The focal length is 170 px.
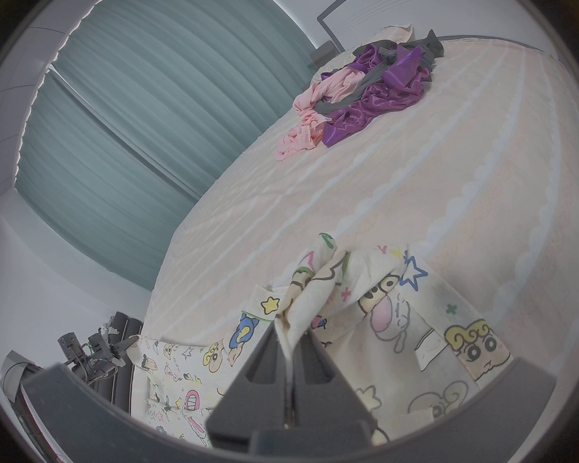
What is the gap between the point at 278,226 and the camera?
0.875 feet

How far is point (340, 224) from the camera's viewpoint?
0.612 ft

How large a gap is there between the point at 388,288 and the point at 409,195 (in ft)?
0.329

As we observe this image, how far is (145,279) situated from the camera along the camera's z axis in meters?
1.738

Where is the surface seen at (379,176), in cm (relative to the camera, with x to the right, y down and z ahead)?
(11.3, -6.9, 18.7)

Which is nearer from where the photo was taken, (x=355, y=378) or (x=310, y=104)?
(x=355, y=378)

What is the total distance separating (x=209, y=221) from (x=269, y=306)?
496mm

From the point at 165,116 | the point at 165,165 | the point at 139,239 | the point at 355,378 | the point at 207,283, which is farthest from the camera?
the point at 139,239

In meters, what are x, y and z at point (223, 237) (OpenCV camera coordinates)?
(-0.163, 0.014, 0.394)

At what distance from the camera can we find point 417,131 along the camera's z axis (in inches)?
7.12

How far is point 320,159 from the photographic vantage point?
0.989ft

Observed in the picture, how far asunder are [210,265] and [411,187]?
39.2cm

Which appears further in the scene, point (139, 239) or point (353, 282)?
point (139, 239)

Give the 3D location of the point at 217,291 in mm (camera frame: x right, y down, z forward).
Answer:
(-131, 108, 276)

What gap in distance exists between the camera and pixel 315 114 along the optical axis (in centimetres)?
39.3

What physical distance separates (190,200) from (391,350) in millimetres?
1742

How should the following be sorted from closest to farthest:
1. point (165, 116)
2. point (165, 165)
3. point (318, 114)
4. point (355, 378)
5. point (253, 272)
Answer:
point (355, 378), point (253, 272), point (318, 114), point (165, 116), point (165, 165)

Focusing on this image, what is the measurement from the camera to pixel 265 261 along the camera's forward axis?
0.237 m

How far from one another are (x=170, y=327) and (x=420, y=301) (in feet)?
1.629

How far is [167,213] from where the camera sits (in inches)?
56.59

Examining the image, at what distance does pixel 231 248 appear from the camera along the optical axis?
0.328 meters

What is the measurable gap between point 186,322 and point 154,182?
1539 mm

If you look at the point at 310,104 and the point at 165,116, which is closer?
the point at 310,104
